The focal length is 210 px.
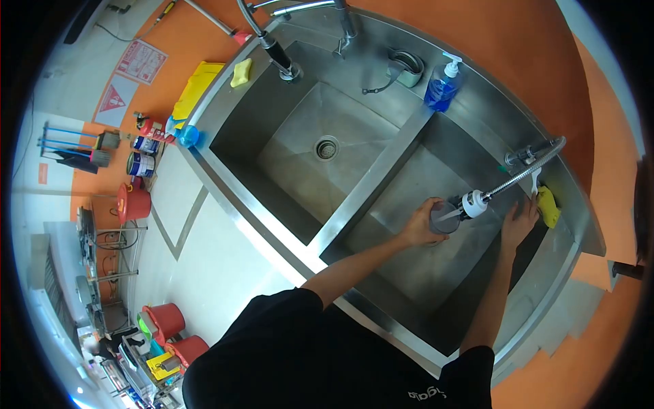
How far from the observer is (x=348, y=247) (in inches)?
28.93

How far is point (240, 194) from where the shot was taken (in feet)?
1.90

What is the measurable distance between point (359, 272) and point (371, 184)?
0.713 ft

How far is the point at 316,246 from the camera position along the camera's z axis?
0.53m

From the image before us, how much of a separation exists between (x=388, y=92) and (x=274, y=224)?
55.7 cm

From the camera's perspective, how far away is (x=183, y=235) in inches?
66.52

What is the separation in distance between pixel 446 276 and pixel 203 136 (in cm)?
110.9

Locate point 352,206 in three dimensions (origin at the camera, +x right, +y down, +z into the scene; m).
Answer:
(0.050, -0.004, 0.508)

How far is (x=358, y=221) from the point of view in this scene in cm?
76.9

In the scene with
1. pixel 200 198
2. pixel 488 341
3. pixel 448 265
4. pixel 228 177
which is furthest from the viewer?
pixel 200 198

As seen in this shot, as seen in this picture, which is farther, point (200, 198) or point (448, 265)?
point (200, 198)

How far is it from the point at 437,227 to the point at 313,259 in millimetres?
315

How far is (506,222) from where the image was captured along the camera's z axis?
0.35m

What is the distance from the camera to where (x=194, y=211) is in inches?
65.08

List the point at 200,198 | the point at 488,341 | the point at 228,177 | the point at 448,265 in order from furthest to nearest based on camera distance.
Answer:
1. the point at 200,198
2. the point at 448,265
3. the point at 228,177
4. the point at 488,341

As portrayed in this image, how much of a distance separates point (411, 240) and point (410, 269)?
44.3 centimetres

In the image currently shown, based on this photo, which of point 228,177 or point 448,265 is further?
point 448,265

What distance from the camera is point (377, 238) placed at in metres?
0.79

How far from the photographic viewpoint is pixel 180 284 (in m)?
1.73

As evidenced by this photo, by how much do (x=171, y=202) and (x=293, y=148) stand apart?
5.802 ft

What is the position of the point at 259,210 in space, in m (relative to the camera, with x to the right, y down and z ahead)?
(-0.204, 0.008, 0.561)

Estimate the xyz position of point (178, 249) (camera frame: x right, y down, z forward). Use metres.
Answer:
(-1.615, 0.440, 1.720)
